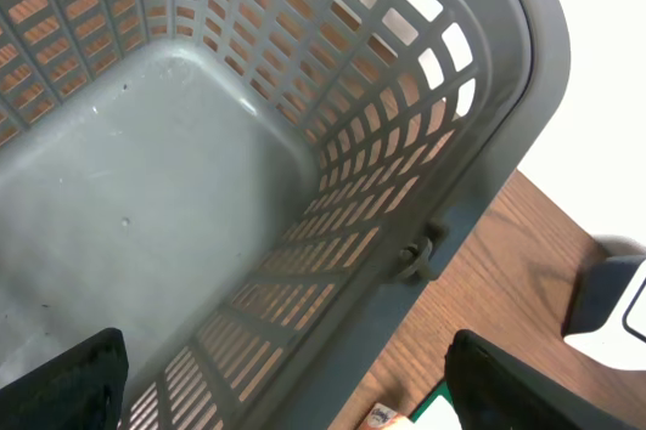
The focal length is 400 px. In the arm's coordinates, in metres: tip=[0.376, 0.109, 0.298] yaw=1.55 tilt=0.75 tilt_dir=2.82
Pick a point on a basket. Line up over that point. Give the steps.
Basket: at (500, 137)
Spot straight below the gripper: (201, 324)
Error right in the image ≈ 0.095 m
Error up in the image ≈ 0.078 m
Image right, in the arm's axes = (cos(yaw), sin(yaw)) = (cos(1.55), sin(1.55)) = (0.021, 1.000)
Image up, in the arm's axes = (-sin(yaw), cos(yaw)) = (-1.000, 0.021)
Move = error right × image right + error up × image up = 0.095 × (0.021, 1.000) + 0.078 × (-1.000, 0.021) = (-0.076, 0.097) m
New position = tip + move = (0.376, 0.109) + (-0.076, 0.097) = (0.300, 0.206) m
Length of the move = √((-0.076)² + 0.097²) = 0.123 m
Lined up already (within 0.02 m)? 0.123 ≥ 0.02, so no
